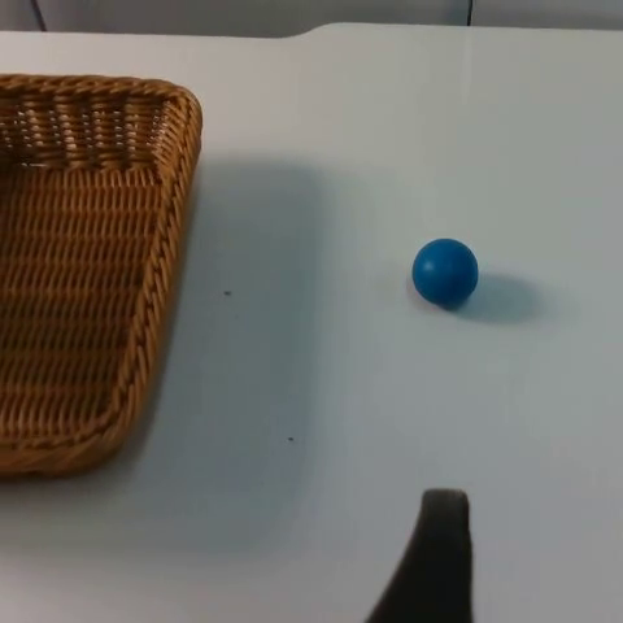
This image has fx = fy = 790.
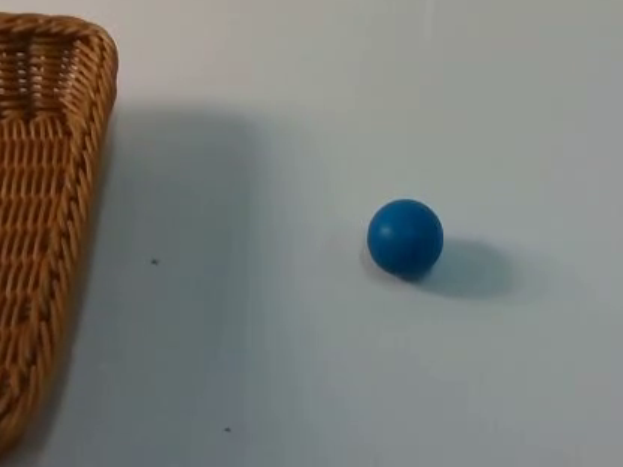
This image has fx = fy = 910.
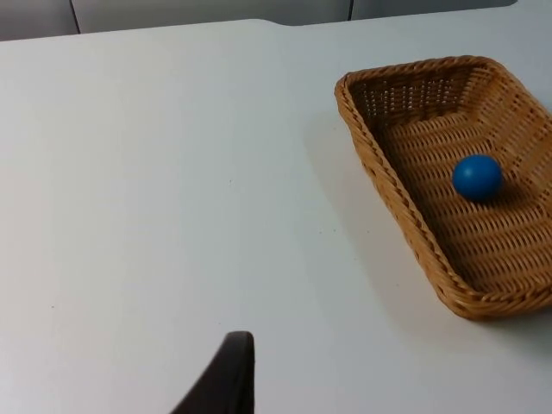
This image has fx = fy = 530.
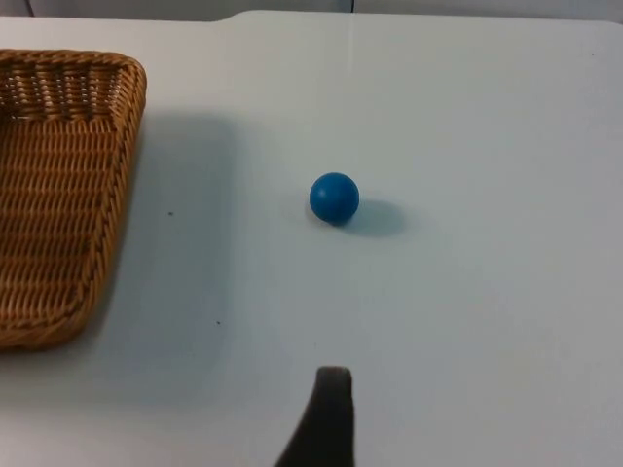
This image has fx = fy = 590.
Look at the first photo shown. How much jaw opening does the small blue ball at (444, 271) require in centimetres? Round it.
4
